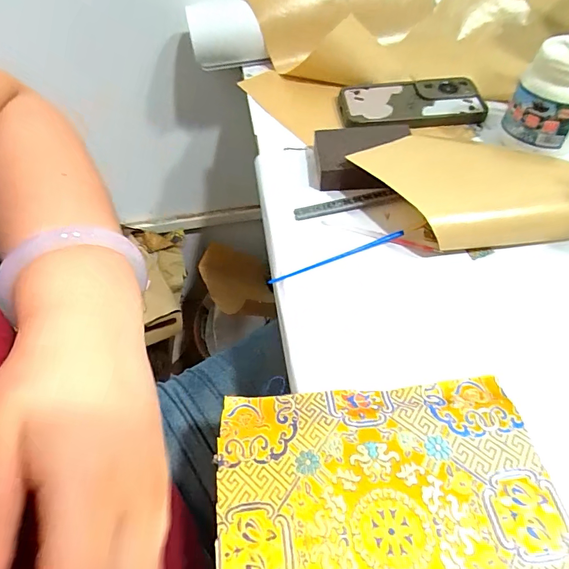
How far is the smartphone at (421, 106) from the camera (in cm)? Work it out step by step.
Edge pixels: (339, 109), (484, 101)
Physical size parallel to the image plane: about 17.1 cm
Size in the image = sqrt((484 - 339)^2 + (109 - 101)^2) = 145 px
Focal length: about 400 px
Depth = focal length * physical size / size in the image = 400 * 17.1 / 145 = 47.2 cm
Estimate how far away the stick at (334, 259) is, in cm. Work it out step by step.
Edge pixels: (267, 282), (404, 232)
Physical size parallel to the image plane: about 12.3 cm
Size in the image = sqrt((404 - 267)^2 + (282 - 232)^2) = 146 px
Depth = focal length * physical size / size in the image = 400 * 12.3 / 146 = 33.7 cm
